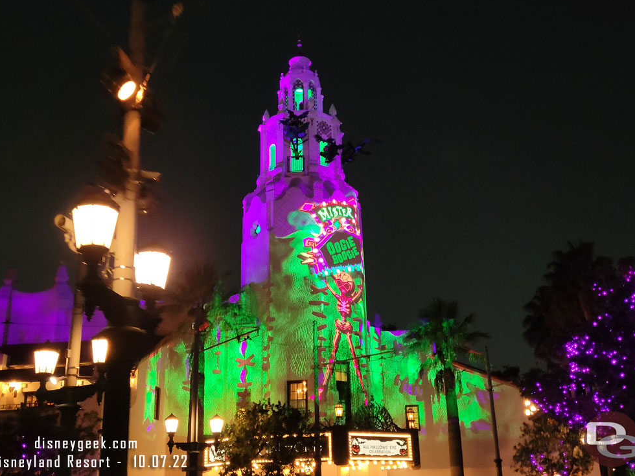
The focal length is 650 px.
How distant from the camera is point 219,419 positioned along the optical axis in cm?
2242

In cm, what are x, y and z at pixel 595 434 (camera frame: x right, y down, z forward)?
(1275, 902, 3012)

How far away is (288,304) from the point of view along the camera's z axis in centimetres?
4327

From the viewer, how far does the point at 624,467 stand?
31.3 meters

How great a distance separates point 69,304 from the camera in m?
39.2

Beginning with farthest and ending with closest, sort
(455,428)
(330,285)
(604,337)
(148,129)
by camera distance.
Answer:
(330,285) → (455,428) → (604,337) → (148,129)

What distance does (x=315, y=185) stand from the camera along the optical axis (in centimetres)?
4582

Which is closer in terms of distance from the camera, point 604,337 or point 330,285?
point 604,337

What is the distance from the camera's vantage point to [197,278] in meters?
34.7

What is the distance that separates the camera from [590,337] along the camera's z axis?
92.1 feet

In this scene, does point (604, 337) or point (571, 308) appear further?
point (571, 308)

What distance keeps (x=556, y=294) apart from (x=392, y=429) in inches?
544

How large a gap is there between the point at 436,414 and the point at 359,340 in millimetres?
6923

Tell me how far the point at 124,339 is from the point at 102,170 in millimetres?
1943

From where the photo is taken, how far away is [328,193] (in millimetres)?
46144

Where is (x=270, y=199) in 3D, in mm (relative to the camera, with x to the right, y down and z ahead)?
(-3278, -2710, 45430)

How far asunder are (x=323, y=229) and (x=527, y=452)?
18.8 meters

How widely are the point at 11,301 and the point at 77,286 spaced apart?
34.4m

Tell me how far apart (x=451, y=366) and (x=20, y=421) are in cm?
2535

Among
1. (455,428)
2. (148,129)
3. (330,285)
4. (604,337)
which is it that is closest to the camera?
(148,129)

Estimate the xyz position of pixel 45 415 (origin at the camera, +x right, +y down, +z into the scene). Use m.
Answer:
(-8.56, 5.59, 20.51)

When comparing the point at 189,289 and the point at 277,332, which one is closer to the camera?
the point at 189,289

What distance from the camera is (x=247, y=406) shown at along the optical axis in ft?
134
